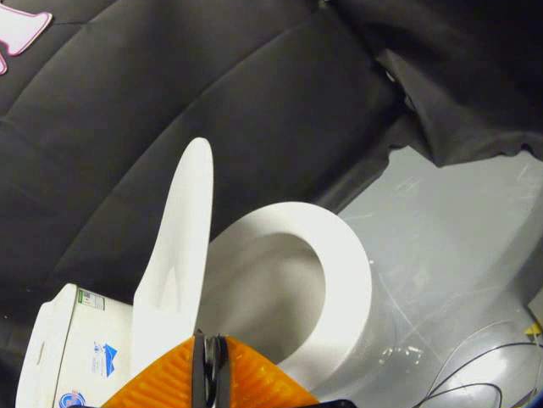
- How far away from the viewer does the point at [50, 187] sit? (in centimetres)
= 53
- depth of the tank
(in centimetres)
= 31
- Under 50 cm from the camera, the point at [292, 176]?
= no
